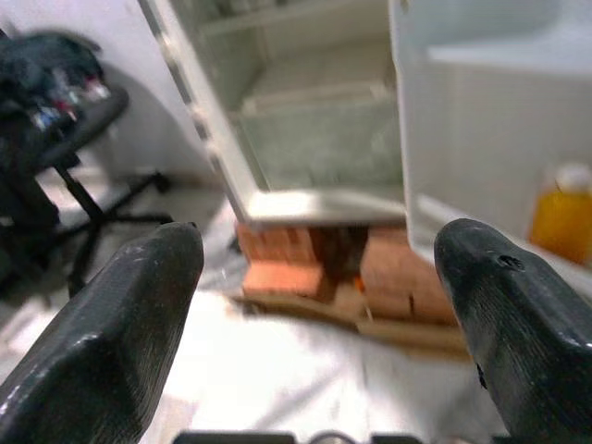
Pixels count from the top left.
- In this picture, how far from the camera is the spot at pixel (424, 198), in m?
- 0.558 metres or so.
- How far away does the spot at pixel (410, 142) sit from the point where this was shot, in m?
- Estimated at 0.508 metres.
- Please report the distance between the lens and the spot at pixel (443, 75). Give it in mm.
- It's 429 millimetres away.
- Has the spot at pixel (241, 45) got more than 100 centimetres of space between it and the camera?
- nope
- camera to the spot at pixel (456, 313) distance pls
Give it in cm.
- I'd say 8.9 centimetres.
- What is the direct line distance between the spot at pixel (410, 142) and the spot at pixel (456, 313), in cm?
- They're about 45.2 centimetres apart.
